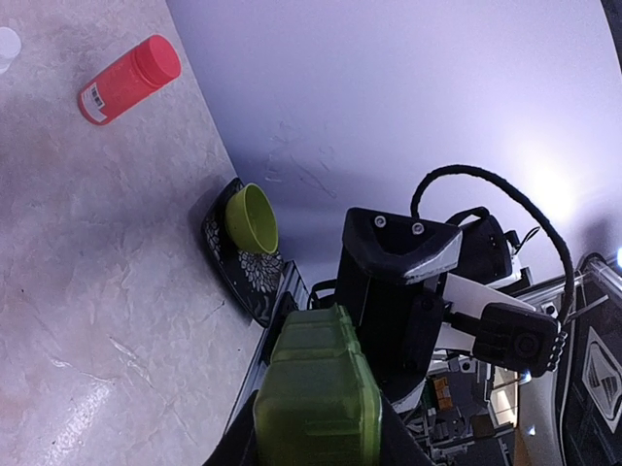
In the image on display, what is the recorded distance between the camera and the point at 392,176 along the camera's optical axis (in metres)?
0.69

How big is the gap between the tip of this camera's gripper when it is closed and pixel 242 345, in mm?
398

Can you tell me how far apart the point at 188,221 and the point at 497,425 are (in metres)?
3.96

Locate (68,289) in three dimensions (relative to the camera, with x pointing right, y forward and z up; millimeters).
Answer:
(-199, 229, -46)

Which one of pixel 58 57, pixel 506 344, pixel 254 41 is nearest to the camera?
pixel 506 344

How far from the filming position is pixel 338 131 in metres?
0.67

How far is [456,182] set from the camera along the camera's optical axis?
0.67 meters

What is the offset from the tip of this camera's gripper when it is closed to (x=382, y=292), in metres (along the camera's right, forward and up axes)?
(0.041, 0.106, 0.016)

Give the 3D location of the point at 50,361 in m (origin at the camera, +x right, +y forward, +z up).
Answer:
(-0.193, 0.188, -0.094)

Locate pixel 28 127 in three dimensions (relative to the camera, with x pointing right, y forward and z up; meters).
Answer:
(-0.247, 0.217, 0.092)

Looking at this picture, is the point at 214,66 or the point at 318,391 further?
the point at 214,66

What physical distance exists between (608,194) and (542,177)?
219 mm

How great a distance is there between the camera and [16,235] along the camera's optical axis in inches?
7.51

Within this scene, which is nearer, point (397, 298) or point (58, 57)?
point (397, 298)

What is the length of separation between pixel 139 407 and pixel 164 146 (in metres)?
0.33

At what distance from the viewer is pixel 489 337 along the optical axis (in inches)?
6.85

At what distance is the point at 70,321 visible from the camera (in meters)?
0.22

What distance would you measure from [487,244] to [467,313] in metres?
0.10

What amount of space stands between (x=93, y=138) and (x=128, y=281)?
154 mm

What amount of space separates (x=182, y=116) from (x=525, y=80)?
0.66 meters

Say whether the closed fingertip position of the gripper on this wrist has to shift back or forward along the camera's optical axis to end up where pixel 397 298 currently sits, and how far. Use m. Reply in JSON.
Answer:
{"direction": "forward", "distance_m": 0.103}

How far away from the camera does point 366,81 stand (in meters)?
0.62

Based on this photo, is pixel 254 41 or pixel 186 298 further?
pixel 254 41

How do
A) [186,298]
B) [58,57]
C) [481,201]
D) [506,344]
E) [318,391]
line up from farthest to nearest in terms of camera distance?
[481,201] → [186,298] → [58,57] → [506,344] → [318,391]

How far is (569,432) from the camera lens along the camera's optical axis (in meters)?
3.35

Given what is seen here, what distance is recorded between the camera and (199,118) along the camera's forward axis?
55.4 centimetres

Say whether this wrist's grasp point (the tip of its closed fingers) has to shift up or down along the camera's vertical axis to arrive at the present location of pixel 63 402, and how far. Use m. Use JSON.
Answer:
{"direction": "down", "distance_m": 0.074}
